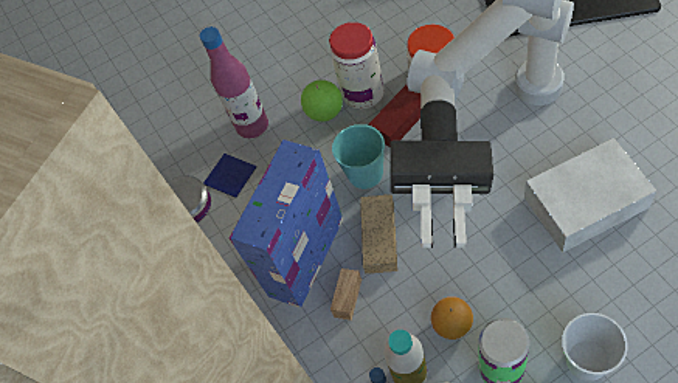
Prompt: How far apart, point to point, are the surface at (560, 185) and the box at (588, 194)?
Response: about 4.5 centimeters

Prompt: In the actual world, the surface at (42, 341) is how far from the surface at (236, 90)?
Response: about 73.9 centimeters

Prompt: What's the depth to the box at (588, 194)?
Response: about 107.6 centimeters

Prompt: between the surface at (399, 185) and the surface at (374, 182) which is further from camera
Response: the surface at (374, 182)

